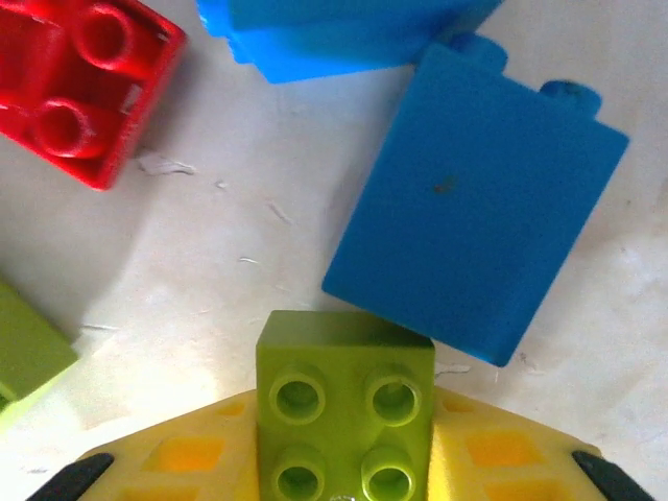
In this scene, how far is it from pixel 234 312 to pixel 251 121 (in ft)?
0.141

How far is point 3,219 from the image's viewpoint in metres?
0.092

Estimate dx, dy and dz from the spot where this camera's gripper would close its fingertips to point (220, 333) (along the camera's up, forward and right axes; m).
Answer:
(0.017, 0.003, -0.027)

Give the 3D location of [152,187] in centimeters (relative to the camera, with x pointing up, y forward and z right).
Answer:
(1.5, 9.0, -4.0)

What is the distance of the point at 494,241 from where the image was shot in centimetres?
6.0

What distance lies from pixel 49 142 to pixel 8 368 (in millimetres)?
45

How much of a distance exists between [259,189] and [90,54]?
3.8 centimetres

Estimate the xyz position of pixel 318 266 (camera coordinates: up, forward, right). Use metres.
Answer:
(-0.003, 0.093, -0.003)

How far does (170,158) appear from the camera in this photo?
8.9 cm

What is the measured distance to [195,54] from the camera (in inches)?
3.35

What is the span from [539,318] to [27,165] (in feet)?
0.396

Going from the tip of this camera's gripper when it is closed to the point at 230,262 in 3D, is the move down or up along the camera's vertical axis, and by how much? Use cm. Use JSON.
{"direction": "up", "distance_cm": 3.4}

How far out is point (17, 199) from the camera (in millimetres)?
91

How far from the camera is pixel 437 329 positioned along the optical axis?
6.2 centimetres

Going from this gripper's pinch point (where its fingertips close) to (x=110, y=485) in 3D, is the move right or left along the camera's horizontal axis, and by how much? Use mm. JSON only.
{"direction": "left", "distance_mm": 31}

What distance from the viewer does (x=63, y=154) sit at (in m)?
0.068

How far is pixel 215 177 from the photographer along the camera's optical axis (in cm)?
9.0

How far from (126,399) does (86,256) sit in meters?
0.036

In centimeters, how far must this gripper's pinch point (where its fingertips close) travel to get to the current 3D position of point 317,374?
2.7

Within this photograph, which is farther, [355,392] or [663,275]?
[663,275]

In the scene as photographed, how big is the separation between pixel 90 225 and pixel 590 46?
0.375 ft

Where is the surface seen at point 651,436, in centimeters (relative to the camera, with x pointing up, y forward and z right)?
(-4.5, 10.0, 7.8)

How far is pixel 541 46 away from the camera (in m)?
0.084
